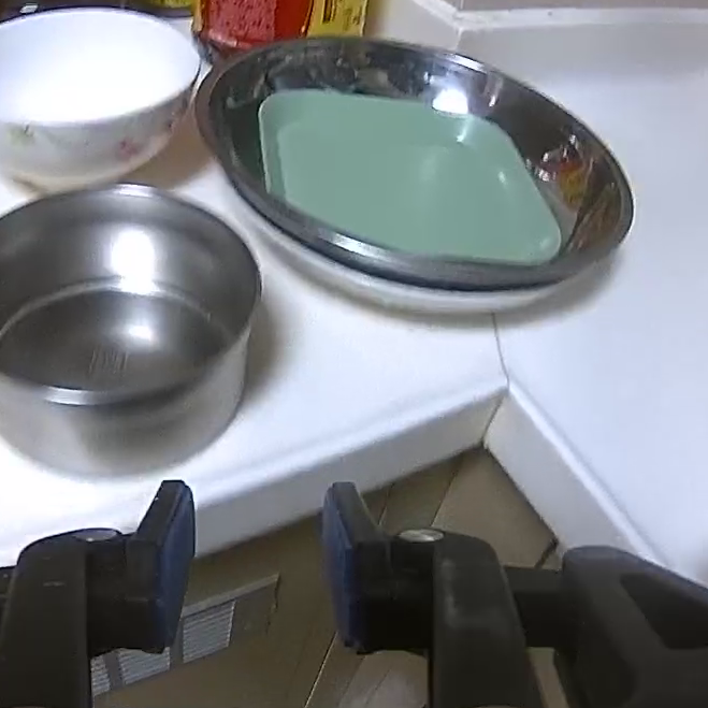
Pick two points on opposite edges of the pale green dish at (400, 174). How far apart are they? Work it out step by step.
Real size ≈ 14.1 cm
Opposite edges: (262, 161), (539, 191)
Size in the image = sqrt((539 - 262)^2 + (191 - 161)^2) = 279 px
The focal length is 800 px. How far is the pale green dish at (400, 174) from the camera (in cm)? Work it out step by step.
Depth = focal length * real size / size in the image = 800 * 14.1 / 279 = 40.4 cm
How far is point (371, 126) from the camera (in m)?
0.42
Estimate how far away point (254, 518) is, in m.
0.29
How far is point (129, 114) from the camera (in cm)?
33.7
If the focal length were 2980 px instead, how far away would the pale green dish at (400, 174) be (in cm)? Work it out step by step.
Depth = focal length * real size / size in the image = 2980 * 14.1 / 279 = 150.6 cm
